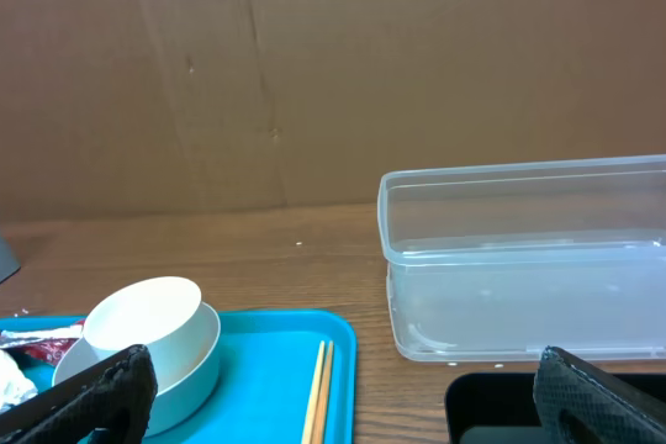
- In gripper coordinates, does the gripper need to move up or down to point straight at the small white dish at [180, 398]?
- Down.
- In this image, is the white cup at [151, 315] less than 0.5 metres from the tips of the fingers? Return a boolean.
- true
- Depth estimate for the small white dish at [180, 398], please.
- Approximately 0.283 metres.
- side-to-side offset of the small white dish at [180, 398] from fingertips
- 0.116 metres to the left.
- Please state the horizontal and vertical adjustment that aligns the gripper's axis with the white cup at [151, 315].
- 0.139 metres to the left / 0.110 metres down.
